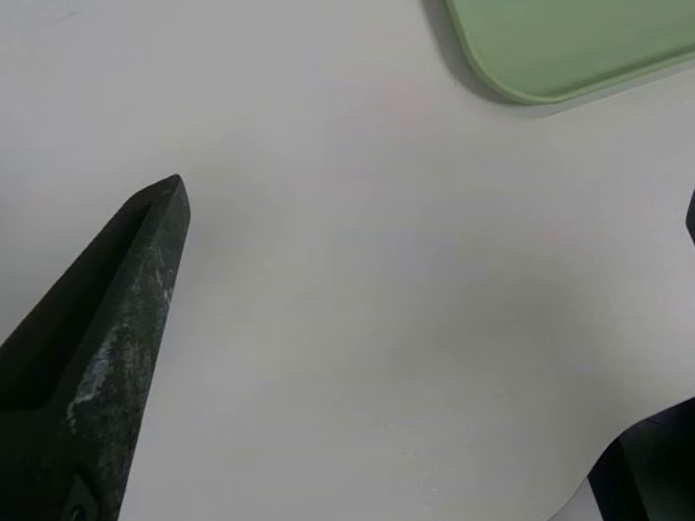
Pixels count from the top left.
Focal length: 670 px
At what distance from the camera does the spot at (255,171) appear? 27.0 cm
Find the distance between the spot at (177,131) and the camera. 26.8 cm
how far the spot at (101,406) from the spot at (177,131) 19.9 cm
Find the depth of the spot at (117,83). 26.6 cm
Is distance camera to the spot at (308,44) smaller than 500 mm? yes
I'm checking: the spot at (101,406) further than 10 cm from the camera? no
